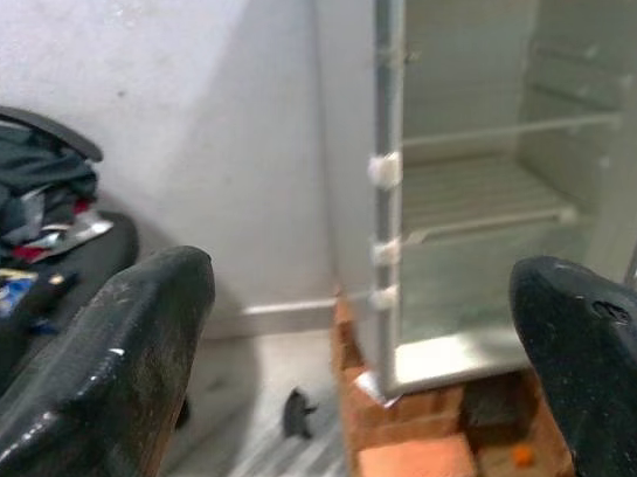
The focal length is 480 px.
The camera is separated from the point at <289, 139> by 102.3 centimeters.
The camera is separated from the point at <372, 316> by 77.7 centimeters.
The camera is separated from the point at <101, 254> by 83.3 centimeters.
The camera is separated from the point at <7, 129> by 84.9 centimeters.
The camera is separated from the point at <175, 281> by 8.1 centimeters.
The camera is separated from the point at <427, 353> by 87.5 centimeters.
